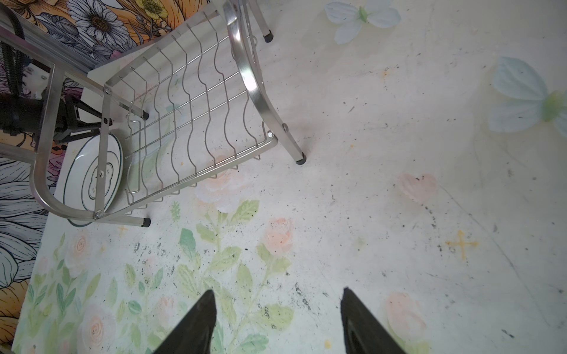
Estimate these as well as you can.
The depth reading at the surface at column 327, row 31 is 311 mm.
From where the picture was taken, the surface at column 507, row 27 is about 224 mm away.
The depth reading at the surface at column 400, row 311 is 206 mm.
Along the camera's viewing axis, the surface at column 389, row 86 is 258 mm out.
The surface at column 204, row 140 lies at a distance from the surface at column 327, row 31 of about 262 mm.
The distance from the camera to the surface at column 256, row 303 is 265 mm.
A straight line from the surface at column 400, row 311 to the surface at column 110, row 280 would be 481 mm long.
